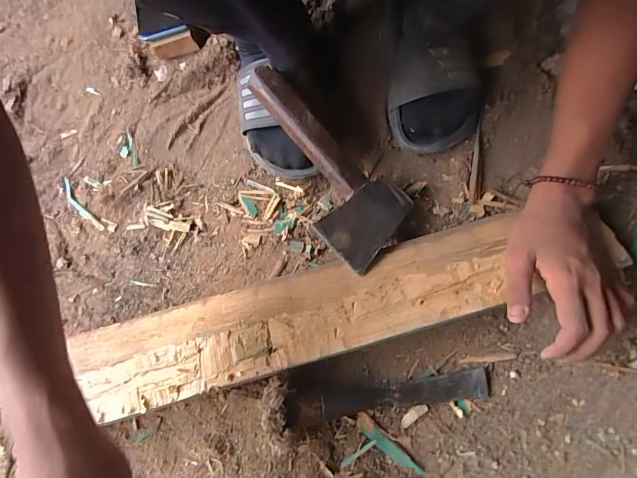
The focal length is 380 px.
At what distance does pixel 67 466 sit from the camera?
9.02 inches

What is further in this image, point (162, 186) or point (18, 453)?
point (162, 186)

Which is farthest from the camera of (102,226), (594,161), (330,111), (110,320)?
(330,111)

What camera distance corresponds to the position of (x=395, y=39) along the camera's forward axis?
497 millimetres

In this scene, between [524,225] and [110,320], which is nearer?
[524,225]

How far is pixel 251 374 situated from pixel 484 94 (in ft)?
1.416

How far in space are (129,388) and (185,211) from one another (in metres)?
0.205

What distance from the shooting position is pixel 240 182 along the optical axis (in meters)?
0.485

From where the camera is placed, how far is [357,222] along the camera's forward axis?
15.69 inches

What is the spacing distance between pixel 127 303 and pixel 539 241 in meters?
0.424

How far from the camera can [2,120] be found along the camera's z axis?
27.4 cm

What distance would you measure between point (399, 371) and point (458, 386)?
0.186ft

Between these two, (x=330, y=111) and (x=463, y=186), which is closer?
(x=463, y=186)

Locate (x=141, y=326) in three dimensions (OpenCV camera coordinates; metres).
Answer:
(-0.178, 0.088, 0.390)

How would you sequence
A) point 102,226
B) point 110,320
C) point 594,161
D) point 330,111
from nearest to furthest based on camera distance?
point 594,161, point 110,320, point 102,226, point 330,111

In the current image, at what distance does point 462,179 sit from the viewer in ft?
1.497

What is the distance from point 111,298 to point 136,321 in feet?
0.210

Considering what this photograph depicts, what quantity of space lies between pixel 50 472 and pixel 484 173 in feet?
1.562

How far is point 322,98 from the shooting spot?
0.537 m

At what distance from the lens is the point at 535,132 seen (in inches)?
18.71

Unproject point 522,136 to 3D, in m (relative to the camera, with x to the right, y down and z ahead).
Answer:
(0.257, -0.129, 0.476)

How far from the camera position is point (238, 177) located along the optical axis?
1.607 ft

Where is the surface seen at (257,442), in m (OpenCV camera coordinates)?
(-0.058, 0.196, 0.370)
